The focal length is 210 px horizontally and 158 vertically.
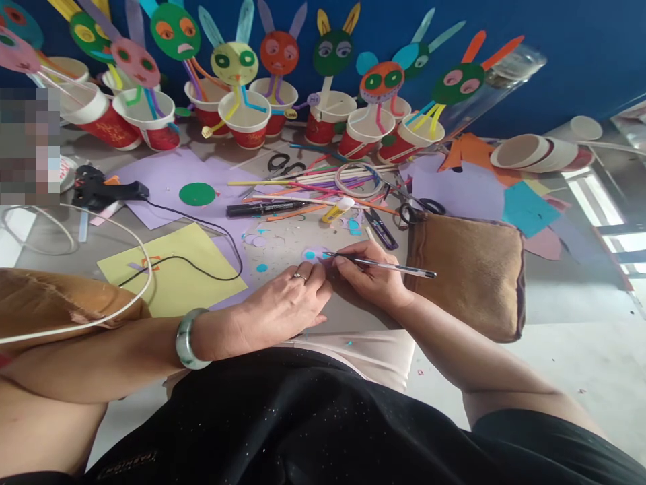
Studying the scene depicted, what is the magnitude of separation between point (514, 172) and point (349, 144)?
1.324 feet

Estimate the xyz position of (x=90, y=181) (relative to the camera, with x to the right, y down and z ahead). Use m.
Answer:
(-0.322, -0.113, 0.236)

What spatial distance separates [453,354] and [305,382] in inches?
7.55

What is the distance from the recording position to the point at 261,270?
29.9 cm

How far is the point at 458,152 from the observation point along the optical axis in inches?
19.96

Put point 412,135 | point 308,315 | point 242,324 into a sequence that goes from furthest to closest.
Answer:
point 412,135 > point 308,315 > point 242,324

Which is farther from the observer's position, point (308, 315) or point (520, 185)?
point (520, 185)

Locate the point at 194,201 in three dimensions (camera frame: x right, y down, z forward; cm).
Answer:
(-19.7, -8.4, 29.5)

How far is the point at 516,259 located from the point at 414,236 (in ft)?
0.478

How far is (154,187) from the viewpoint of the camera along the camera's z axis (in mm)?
277

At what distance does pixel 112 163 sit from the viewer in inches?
10.56

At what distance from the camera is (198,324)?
180mm

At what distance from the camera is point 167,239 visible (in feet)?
0.876

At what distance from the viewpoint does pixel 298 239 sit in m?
0.334

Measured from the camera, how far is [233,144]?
35.6 centimetres

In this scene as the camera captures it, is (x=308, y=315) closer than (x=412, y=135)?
Yes

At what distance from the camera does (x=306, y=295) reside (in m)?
0.241

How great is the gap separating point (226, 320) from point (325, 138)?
1.340 ft

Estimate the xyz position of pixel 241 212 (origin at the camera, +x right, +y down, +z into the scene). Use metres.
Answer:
(-0.123, -0.061, 0.307)

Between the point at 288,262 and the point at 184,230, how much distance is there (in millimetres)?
165

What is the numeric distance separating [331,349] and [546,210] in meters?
0.552

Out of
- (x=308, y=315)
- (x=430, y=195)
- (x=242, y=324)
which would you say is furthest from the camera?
(x=430, y=195)

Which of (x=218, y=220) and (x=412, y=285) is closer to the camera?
(x=218, y=220)
